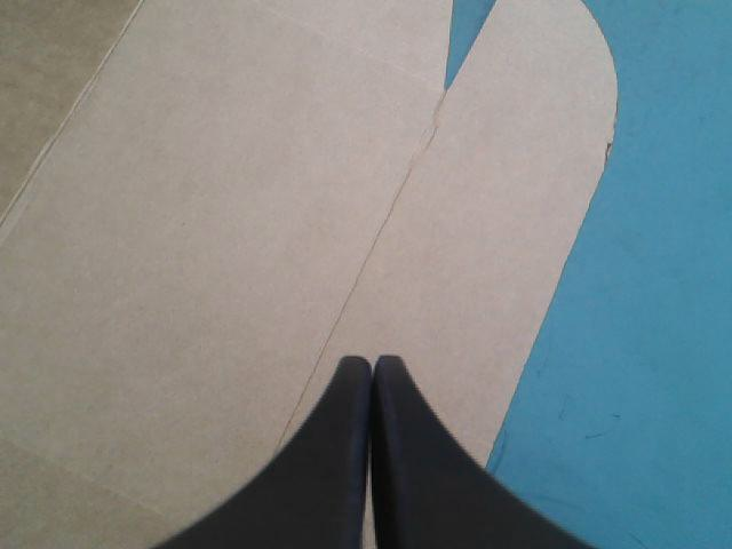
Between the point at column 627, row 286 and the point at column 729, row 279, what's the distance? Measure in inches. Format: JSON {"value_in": 2.1}
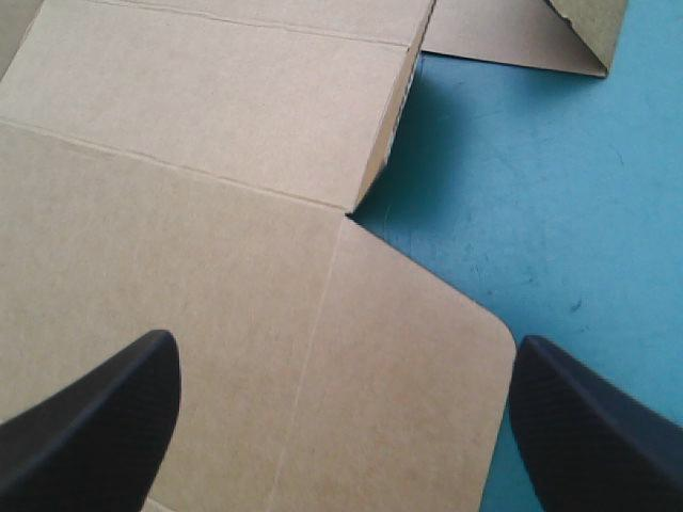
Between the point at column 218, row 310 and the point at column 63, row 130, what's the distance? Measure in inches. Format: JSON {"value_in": 6.6}
